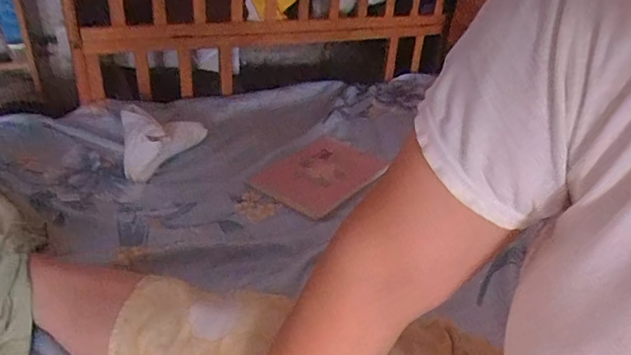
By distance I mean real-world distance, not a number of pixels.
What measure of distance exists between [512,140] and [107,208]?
27.94 inches

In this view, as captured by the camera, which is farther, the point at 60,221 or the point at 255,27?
the point at 255,27

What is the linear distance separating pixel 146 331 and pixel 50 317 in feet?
0.467

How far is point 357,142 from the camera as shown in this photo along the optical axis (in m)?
1.070

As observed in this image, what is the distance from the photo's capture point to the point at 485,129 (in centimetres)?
24.6

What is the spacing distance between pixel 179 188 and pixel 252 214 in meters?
0.148

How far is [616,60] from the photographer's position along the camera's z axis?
0.652 ft

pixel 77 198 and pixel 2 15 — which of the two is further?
pixel 2 15

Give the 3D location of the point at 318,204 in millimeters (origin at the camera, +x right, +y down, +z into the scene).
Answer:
(6, 50, 860)

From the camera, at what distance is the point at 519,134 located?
237 millimetres

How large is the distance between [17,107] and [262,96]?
0.529 m

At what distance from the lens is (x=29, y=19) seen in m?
1.425

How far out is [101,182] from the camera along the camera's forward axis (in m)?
0.842

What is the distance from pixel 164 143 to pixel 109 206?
163 mm

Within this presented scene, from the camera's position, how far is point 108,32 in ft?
3.346

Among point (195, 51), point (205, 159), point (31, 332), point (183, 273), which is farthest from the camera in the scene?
point (195, 51)

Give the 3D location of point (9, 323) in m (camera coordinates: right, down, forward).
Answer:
(-0.351, 0.167, 0.535)

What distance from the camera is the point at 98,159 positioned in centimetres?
87.7

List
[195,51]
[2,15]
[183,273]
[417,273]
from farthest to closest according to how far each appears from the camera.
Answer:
[2,15] → [195,51] → [183,273] → [417,273]

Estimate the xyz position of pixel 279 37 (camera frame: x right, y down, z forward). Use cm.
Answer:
(-9.1, -35.5, 118.6)

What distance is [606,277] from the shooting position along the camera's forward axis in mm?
213

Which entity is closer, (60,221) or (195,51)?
(60,221)

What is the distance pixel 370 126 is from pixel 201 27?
1.487ft
